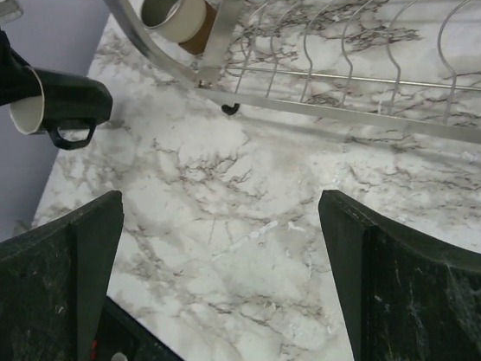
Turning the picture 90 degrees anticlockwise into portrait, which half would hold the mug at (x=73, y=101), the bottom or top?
bottom
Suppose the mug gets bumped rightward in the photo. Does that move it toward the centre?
yes
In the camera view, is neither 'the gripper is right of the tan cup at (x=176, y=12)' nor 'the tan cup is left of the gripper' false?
yes
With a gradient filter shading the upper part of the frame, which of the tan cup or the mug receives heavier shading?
the tan cup
